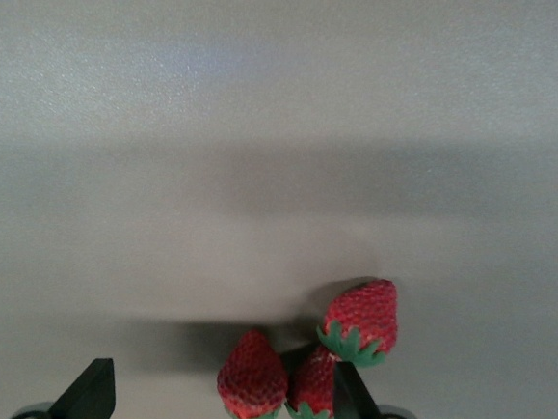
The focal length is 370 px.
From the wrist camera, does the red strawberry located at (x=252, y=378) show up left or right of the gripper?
right
